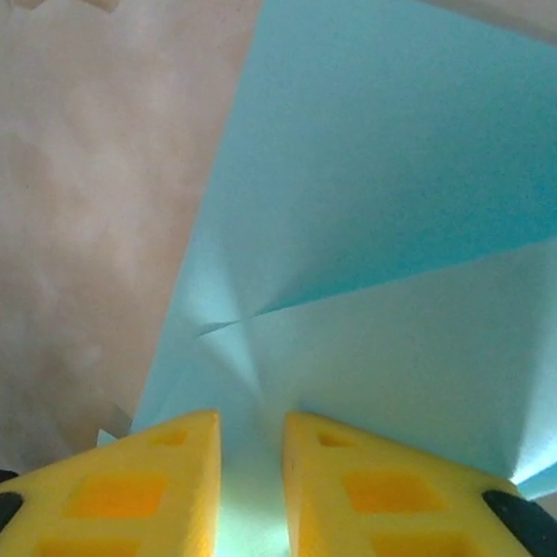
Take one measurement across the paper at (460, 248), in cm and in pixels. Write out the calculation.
True size ≈ 5.7 cm
Endpoints: (402, 439), (526, 38)
Apparent size = √((526 - 402)² + (439 - 38)²) = 420 px
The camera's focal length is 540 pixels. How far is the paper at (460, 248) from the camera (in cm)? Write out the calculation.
Distance from the camera = focal length · true size / apparent size = 540 · 5.7 / 420 = 7.3 cm
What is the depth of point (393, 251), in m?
0.076
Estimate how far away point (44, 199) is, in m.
0.127
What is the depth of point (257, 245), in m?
0.090
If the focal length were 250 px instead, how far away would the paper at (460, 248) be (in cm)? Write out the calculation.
Distance from the camera = focal length · true size / apparent size = 250 · 5.7 / 420 = 3.4 cm
